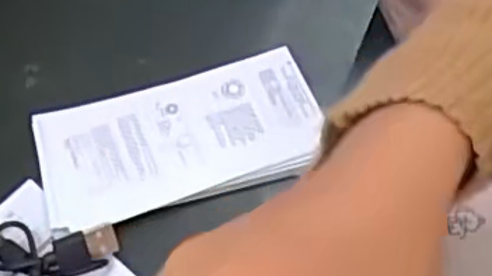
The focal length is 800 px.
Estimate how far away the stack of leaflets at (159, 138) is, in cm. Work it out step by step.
Endpoints: (40, 180), (317, 102)
True size ≈ 12.9 cm
Size in the image = √((317 − 40)² + (180 − 102)²) = 288 px
Distance from the camera = focal length × true size / size in the image = 800 × 12.9 / 288 = 35.8 cm
